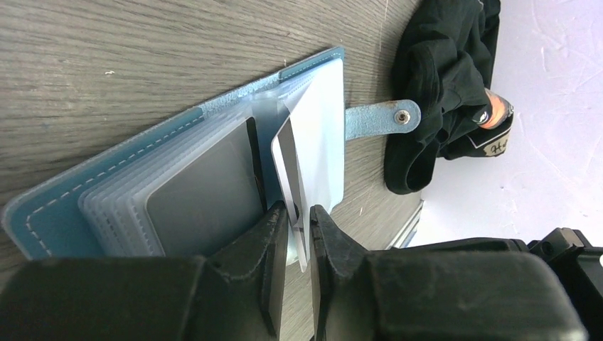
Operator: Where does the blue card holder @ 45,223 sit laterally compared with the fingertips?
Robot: Left 5.4 cm.
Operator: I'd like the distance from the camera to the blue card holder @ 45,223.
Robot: 6.6 cm.
